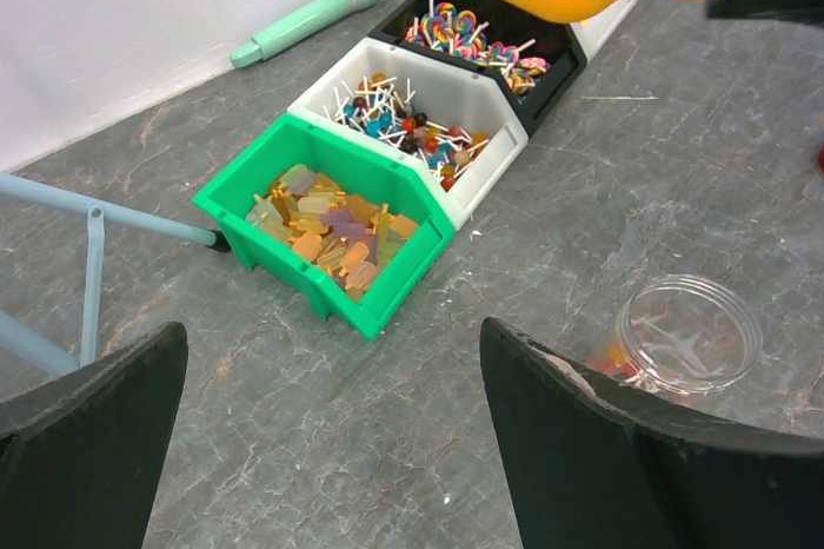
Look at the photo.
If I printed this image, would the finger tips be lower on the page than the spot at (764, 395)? no
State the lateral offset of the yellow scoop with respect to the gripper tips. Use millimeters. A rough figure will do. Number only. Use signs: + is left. -122
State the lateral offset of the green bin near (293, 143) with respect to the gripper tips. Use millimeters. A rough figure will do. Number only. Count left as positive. +36
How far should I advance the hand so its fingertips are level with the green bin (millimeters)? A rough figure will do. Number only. 301
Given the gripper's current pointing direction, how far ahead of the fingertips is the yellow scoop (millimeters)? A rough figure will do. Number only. 194
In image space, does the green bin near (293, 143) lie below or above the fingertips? above
